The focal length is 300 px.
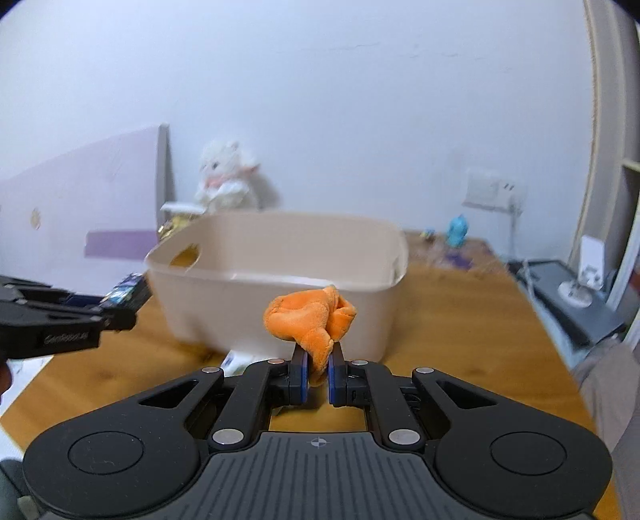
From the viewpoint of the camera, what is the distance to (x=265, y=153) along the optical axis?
695mm

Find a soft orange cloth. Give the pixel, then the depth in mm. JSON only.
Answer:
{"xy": [310, 316], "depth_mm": 132}

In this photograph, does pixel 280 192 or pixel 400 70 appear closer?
pixel 400 70

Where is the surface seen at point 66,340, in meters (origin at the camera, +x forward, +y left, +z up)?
(0.119, 0.141, -0.034)

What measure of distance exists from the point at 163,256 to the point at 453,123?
2.170 ft

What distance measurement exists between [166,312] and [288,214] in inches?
9.06

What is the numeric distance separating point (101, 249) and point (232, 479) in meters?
1.029

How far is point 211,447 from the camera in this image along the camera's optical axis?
53 millimetres

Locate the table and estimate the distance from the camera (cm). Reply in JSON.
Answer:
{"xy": [460, 320], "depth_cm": 40.9}

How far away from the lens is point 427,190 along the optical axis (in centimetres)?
67.6

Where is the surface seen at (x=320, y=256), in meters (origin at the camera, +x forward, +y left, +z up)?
(0.469, -0.001, 0.037)

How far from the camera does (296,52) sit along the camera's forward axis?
1.823 feet

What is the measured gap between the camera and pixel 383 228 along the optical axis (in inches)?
16.59

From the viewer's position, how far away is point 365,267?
1.507ft

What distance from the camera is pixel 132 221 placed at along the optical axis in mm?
735

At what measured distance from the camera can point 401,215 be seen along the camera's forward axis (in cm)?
71.8

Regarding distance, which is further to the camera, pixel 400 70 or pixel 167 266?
pixel 400 70

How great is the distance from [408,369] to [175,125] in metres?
0.814

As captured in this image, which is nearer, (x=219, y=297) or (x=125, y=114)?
(x=219, y=297)
